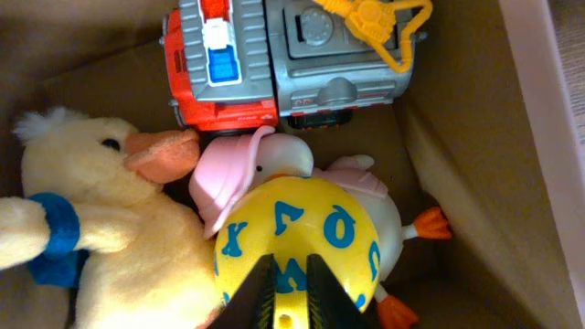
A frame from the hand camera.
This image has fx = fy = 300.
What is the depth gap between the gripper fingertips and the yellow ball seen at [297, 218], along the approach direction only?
1.0 centimetres

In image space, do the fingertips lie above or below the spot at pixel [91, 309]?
above

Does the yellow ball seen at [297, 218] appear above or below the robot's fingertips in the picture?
above

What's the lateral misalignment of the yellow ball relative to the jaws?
0.2 centimetres to the right

